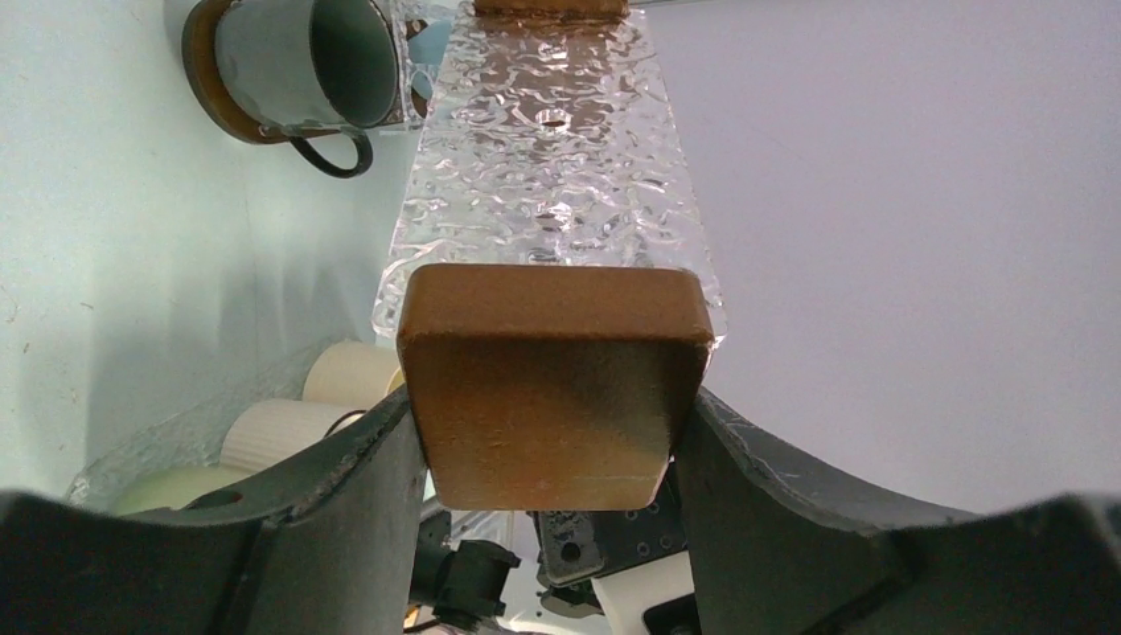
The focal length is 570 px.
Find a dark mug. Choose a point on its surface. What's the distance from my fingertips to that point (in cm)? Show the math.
Where the fingertips would meet: pixel (558, 391), depth ≈ 14.9 cm
Dark mug: pixel (306, 53), depth ≈ 34.3 cm
Forward = object depth - fingertip depth = 34.3 - 14.9 = 19.4 cm
Right of the fingertips ≈ -15.6 cm
Down from the fingertips ≈ -18.0 cm
Total distance = √(forward² + right² + down²) = √(19.4² + (-15.6)² + (-18.0)²) = 30.7 cm
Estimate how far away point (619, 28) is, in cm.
20.6
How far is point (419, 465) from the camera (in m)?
0.11
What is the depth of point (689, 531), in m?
0.12
